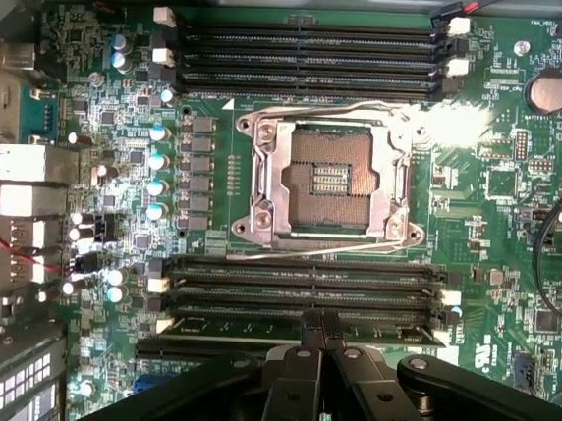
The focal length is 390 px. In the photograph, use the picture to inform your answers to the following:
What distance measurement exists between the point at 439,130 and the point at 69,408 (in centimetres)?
25.4

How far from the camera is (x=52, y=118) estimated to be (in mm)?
210

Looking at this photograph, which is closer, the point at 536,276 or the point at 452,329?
the point at 536,276

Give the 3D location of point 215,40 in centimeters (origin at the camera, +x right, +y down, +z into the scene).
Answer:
(-3.5, -9.0, 20.5)

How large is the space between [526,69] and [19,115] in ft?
0.871

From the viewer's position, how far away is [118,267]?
21.3 cm

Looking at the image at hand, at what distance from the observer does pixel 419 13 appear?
19.8 centimetres

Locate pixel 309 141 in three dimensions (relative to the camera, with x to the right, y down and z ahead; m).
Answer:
(0.015, -0.036, 0.204)

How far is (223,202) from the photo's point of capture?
0.209m

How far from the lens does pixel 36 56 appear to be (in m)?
0.190

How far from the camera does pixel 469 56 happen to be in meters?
0.201

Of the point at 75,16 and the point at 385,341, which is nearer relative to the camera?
the point at 385,341

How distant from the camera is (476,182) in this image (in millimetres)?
202

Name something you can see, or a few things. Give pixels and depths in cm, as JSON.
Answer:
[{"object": "long green ram stick", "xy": [273, 331], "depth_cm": 20.2}]

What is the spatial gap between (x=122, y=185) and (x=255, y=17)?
116 millimetres

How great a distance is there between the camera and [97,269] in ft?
0.702

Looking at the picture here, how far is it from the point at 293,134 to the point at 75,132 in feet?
0.369
